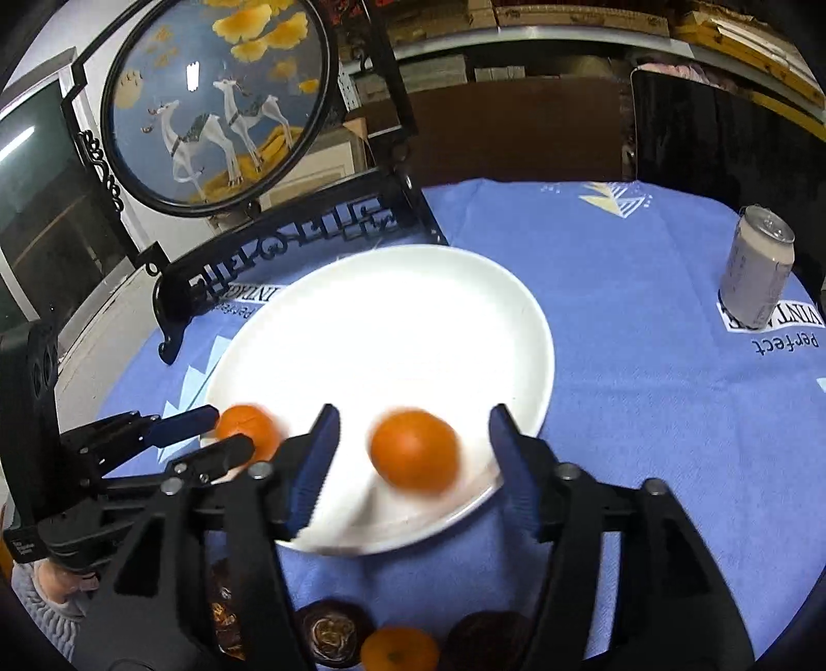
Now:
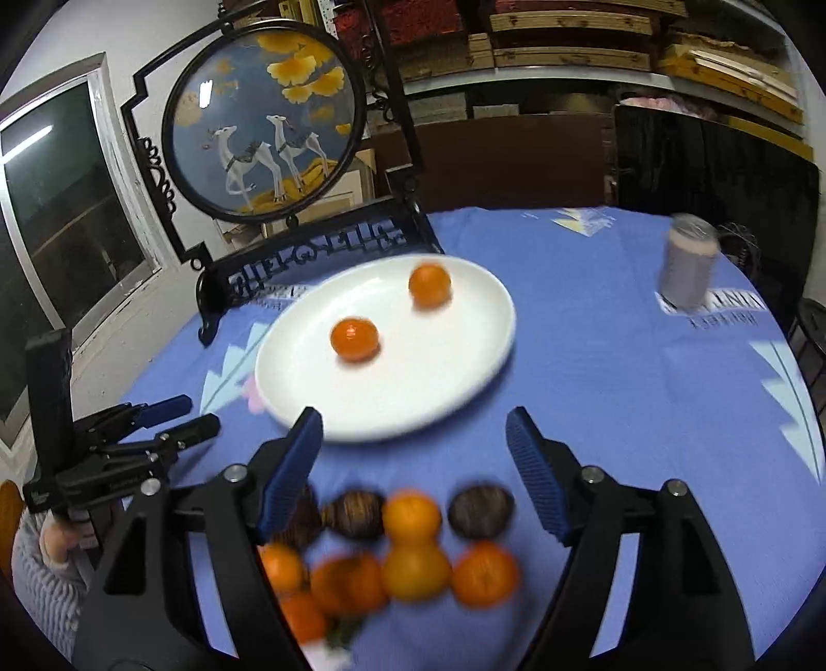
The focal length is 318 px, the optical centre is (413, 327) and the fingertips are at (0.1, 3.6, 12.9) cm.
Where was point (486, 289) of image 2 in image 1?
[499, 288]
